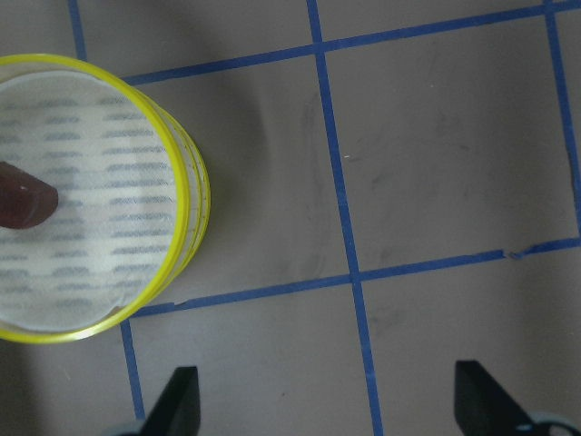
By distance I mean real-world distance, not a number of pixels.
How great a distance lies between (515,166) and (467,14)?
0.525 ft

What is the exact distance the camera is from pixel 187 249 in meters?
0.348

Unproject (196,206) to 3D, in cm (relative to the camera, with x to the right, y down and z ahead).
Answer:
(-8.1, -0.7, 34.2)

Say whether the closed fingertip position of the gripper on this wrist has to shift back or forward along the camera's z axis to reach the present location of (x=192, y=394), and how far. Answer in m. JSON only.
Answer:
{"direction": "back", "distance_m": 0.026}

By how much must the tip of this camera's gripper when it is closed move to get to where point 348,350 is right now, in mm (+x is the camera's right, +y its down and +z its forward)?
(43, 79, 274)

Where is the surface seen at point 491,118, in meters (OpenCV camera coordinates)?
(0.198, -0.098, 0.423)

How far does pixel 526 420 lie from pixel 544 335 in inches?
14.95

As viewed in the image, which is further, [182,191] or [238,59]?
[238,59]

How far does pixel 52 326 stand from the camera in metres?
0.332

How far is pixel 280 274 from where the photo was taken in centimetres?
43.2

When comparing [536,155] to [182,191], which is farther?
[536,155]

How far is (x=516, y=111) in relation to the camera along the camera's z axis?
422mm

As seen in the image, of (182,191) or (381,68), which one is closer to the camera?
(182,191)

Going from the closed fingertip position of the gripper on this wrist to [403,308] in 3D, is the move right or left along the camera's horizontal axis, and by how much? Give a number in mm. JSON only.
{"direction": "right", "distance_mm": 100}

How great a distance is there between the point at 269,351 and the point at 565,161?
1.176ft

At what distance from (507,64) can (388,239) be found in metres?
0.213

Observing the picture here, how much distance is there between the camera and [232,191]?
430mm

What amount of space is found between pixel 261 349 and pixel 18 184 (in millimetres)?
266

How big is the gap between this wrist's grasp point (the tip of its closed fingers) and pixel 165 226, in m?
0.227

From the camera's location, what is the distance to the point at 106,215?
34.9cm

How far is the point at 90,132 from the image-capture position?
0.348 metres

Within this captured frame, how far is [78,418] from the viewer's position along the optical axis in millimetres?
440

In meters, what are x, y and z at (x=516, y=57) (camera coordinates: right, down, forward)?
(0.222, -0.159, 0.421)

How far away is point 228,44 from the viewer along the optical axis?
426 millimetres

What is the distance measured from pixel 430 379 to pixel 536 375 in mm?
110
